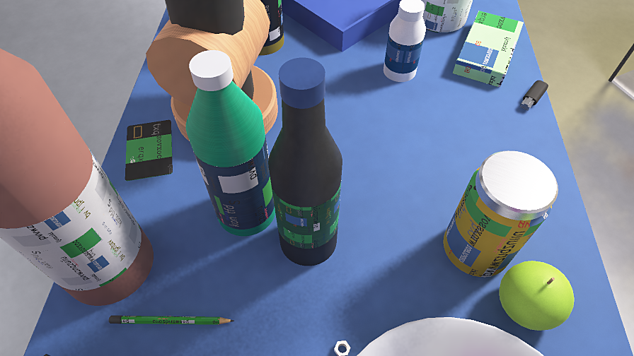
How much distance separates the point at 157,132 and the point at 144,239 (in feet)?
0.550

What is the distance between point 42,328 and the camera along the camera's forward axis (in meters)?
0.428

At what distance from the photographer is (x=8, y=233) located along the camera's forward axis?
320mm

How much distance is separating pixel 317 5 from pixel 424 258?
1.456 feet

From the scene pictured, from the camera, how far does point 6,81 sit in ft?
0.855

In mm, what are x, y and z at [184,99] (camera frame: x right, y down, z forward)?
(-146, -86, 500)

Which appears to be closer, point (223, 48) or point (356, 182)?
point (223, 48)

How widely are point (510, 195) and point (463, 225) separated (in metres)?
0.061

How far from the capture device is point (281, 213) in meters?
0.395

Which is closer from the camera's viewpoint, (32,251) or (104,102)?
(32,251)

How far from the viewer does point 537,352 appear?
0.392 metres

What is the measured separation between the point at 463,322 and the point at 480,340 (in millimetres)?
21

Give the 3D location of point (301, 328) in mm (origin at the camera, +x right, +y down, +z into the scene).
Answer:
(-14, 142, 427)

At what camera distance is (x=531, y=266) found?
1.336ft

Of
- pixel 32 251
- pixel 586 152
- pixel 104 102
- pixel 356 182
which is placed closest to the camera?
pixel 32 251

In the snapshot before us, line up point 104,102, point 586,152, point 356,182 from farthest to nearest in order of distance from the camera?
point 104,102 → point 586,152 → point 356,182

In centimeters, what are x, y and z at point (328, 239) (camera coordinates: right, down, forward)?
(1.1, 5.9, 43.3)

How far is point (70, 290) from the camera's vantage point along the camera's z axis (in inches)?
16.21

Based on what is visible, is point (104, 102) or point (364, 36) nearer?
point (364, 36)

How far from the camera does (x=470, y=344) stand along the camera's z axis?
0.404 m

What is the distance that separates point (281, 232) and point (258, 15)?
0.777 ft

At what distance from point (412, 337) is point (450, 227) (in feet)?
0.372

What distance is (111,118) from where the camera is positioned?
149.4 centimetres
